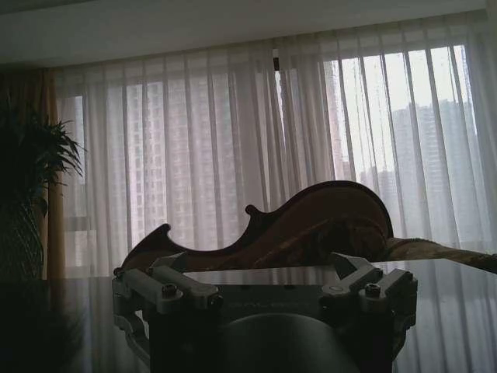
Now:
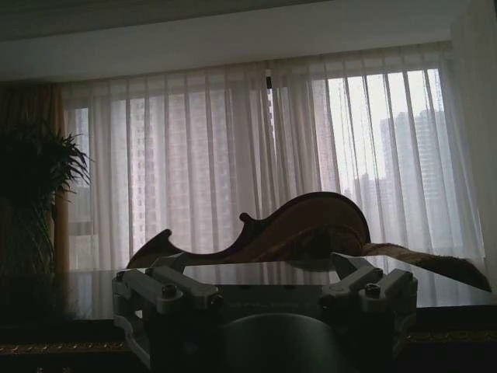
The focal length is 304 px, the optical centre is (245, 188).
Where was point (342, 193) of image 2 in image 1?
[359, 182]
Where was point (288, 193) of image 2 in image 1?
[298, 184]
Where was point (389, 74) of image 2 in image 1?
[410, 52]
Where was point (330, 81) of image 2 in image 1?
[344, 61]
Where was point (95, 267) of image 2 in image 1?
[92, 265]
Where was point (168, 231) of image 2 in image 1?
[167, 226]
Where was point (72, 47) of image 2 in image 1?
[59, 23]
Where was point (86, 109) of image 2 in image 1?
[80, 97]
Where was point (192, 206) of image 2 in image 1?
[195, 199]
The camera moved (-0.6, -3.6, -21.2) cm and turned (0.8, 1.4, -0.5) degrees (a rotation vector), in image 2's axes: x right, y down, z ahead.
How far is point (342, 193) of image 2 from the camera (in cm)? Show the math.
Same point in image 1: (359, 182)
Lens distortion: small
Corrected for the turn = (359, 182) rotated by (-0.8, -1.4, 0.5) degrees = (351, 187)
Disparity in x = 351 − 342 = 9 px, too small to triangulate
Depth by eye ≈ 257.1 cm
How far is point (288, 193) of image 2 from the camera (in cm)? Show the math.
Same point in image 1: (298, 184)
Lens distortion: small
Corrected for the turn = (298, 184) rotated by (-0.8, -1.4, 0.5) degrees = (290, 189)
Disparity in y = 189 − 193 = -4 px, too small to triangulate
Depth by eye ≈ 261.3 cm
